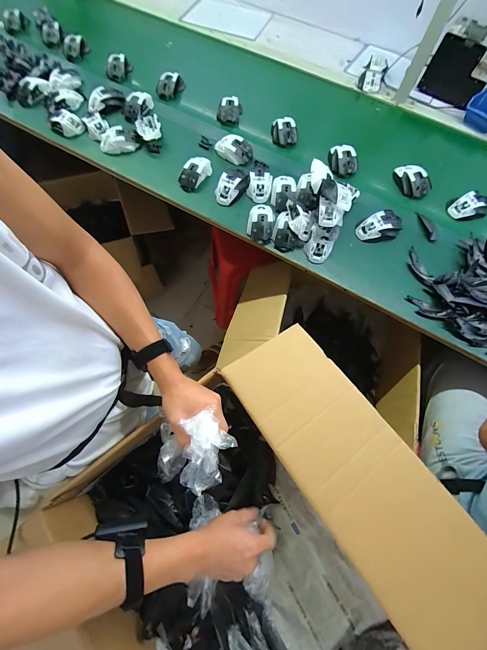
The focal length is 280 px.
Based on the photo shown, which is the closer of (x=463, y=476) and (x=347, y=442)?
(x=347, y=442)

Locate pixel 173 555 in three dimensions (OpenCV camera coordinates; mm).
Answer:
(-92, 301, 360)

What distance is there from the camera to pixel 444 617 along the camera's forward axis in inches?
12.89

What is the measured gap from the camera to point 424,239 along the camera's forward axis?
28.13 inches

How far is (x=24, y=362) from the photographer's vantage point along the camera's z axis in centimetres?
27.4

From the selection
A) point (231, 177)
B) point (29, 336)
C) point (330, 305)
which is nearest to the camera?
point (29, 336)

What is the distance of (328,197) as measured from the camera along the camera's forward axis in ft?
2.18

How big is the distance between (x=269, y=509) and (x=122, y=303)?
1.428 ft

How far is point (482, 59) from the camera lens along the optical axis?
862 millimetres

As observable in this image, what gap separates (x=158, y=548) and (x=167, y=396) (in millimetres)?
193

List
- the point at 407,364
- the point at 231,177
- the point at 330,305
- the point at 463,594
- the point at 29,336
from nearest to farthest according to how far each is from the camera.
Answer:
1. the point at 29,336
2. the point at 463,594
3. the point at 231,177
4. the point at 407,364
5. the point at 330,305

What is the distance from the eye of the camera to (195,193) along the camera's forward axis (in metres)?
0.77

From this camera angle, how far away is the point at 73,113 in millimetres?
835

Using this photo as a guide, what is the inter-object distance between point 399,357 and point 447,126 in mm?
780

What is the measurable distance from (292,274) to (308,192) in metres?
0.24

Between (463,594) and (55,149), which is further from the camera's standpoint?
(55,149)

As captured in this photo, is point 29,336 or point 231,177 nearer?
point 29,336

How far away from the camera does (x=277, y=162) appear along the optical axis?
82.0 centimetres

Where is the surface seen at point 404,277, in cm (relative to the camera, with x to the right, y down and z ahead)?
(40.2, -11.8, 69.0)

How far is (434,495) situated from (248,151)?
87.9 centimetres

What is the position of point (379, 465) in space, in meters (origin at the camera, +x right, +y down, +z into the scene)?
(0.205, 0.211, 0.414)

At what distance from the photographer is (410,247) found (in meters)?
0.71

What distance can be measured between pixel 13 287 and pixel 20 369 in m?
0.08
